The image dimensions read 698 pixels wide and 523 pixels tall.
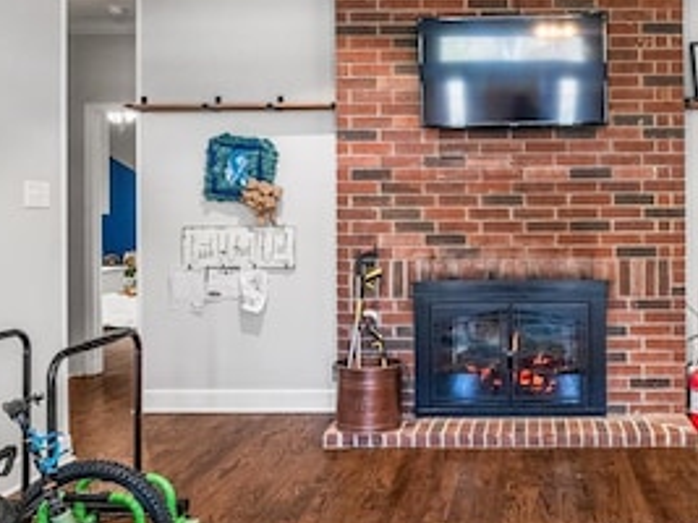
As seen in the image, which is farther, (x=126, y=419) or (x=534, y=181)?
(x=126, y=419)

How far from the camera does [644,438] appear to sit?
355 centimetres

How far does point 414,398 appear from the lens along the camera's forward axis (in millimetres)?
4071

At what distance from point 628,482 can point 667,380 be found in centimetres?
95

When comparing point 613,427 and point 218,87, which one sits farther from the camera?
point 218,87

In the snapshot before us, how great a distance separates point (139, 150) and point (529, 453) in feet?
9.30

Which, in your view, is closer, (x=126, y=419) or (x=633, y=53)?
(x=633, y=53)

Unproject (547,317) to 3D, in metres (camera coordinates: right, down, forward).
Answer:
(1.07, 0.30, 3.91)

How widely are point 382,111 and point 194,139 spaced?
1.19 m

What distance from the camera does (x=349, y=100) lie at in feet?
13.5

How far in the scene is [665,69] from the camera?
375cm

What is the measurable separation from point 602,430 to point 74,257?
153 inches

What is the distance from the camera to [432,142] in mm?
4045

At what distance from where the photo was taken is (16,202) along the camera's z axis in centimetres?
356

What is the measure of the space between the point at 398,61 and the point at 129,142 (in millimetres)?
4734

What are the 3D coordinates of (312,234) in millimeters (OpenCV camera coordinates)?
(-177, -166, 4502)

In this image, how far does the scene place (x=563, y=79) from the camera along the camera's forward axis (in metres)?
3.76

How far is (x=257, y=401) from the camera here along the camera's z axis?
181 inches

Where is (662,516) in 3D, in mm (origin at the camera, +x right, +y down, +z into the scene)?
(1185, 965, 2716)

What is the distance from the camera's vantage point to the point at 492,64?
3826mm

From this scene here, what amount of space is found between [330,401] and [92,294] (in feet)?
7.24
